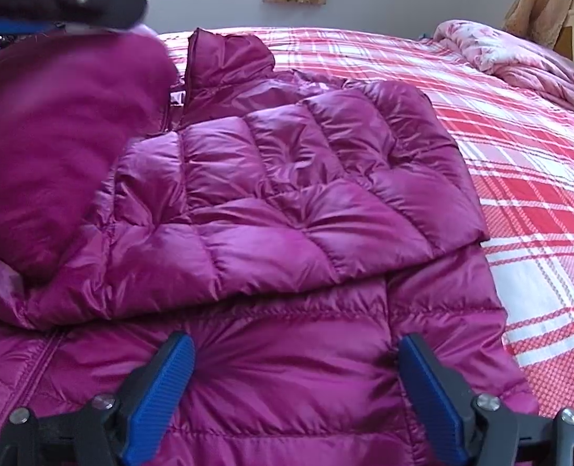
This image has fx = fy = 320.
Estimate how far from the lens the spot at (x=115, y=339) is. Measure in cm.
11.1
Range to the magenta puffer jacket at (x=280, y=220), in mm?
150
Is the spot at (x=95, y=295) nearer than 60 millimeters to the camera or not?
no
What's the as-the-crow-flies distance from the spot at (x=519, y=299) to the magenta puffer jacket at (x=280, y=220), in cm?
13.4
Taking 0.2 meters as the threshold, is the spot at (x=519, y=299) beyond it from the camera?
no
